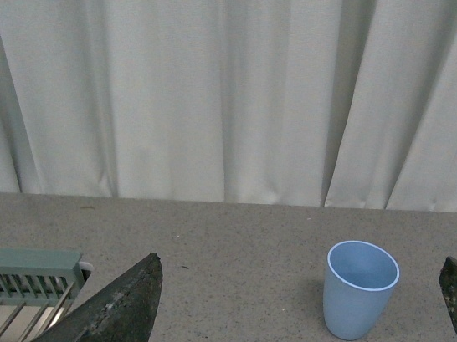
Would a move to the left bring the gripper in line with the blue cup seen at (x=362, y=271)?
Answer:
No.
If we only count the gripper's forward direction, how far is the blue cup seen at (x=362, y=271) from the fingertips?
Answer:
24.0 centimeters.
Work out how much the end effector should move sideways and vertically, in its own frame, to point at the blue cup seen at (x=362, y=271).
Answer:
Right: 10.8 centimeters and down: 21.3 centimeters.
